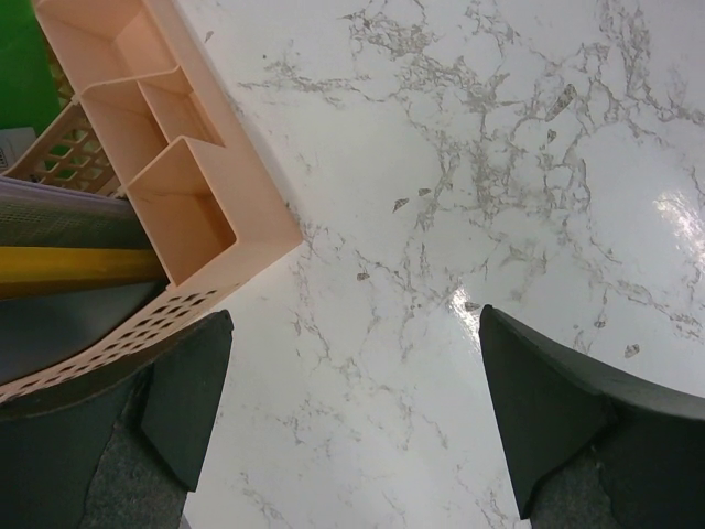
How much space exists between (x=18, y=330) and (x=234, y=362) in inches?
6.88

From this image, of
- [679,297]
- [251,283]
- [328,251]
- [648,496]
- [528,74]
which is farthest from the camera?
[251,283]

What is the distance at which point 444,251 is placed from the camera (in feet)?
1.034

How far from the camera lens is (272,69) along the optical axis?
0.354 metres

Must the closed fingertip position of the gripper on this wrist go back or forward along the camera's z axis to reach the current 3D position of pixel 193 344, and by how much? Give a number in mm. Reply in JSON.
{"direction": "back", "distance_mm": 35}

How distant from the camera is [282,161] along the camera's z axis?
356 mm

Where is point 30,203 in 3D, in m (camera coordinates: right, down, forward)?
(-0.190, -0.036, 0.247)

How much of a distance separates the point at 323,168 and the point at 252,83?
0.099 metres

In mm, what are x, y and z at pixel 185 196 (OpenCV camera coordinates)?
(-142, -57, 351)

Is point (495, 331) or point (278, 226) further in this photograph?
point (278, 226)

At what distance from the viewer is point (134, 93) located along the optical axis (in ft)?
1.085

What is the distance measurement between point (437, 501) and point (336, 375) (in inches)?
4.87

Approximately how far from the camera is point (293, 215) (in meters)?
0.356

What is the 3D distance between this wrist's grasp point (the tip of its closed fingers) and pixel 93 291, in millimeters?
189

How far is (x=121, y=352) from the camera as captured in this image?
375 millimetres

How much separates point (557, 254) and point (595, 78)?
115 mm

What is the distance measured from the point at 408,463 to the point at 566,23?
1.089ft

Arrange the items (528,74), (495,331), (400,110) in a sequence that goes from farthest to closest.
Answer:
1. (400,110)
2. (528,74)
3. (495,331)

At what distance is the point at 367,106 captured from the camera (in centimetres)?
32.8

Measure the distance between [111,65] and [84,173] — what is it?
0.327 ft

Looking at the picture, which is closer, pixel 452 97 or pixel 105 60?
pixel 452 97

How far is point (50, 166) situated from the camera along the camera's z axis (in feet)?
1.187

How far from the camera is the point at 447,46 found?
305 millimetres

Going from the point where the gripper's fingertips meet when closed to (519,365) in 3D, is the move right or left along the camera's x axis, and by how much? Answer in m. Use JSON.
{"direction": "right", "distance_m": 0.044}

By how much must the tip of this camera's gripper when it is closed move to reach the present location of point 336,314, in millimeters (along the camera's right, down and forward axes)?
(-16, 20, 199)

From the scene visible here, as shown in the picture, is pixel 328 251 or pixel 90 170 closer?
pixel 328 251

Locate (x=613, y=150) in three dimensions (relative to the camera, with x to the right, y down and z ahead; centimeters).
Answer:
(16.3, -7.4, 27.4)
